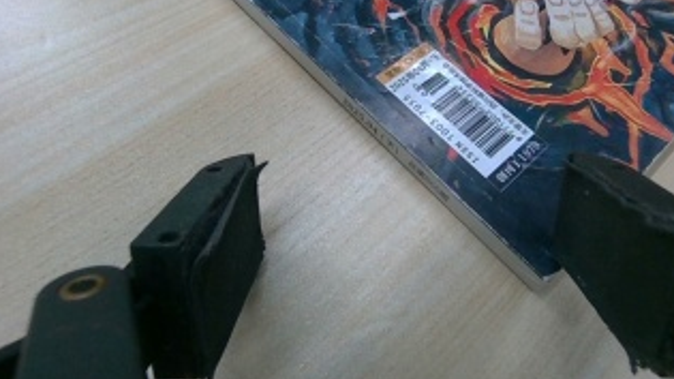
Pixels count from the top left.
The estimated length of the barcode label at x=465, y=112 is four centimetres.
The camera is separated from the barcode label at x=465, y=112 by twelve centimetres.
